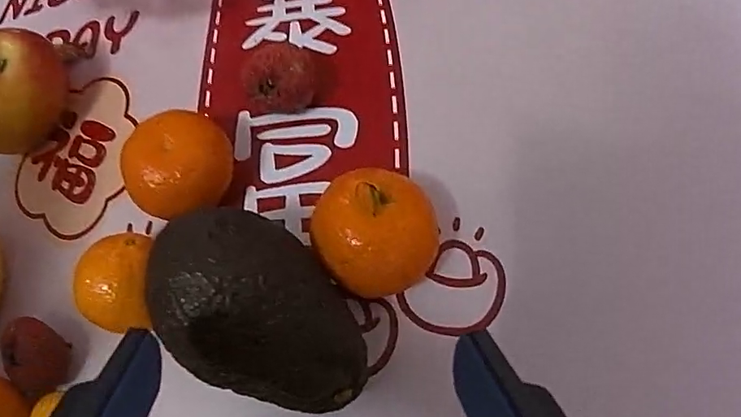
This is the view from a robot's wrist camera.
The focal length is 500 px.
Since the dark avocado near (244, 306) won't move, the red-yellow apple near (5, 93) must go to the right in the image to meet it.
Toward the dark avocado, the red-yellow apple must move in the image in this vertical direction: down.
